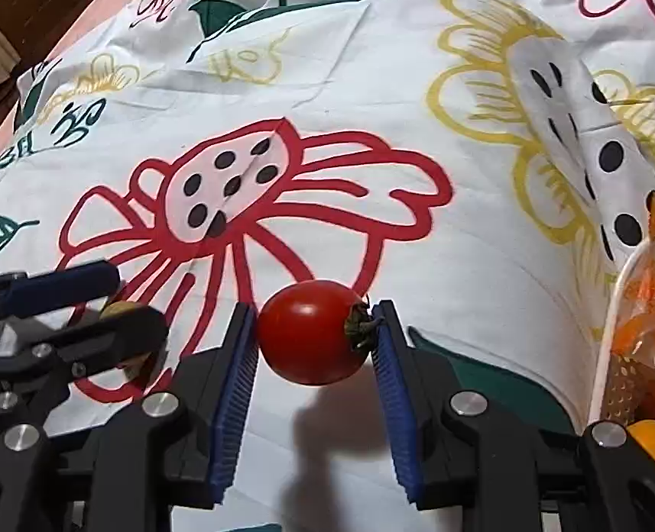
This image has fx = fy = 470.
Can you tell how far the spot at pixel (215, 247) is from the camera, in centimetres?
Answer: Around 20.7 centimetres
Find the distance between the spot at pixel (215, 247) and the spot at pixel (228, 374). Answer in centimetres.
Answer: Around 11.9 centimetres
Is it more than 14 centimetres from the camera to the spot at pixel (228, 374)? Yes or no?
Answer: No
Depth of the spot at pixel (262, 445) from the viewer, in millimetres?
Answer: Around 148 millimetres
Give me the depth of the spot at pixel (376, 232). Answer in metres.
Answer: Around 0.182 metres
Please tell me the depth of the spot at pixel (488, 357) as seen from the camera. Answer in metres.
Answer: Around 0.150 metres
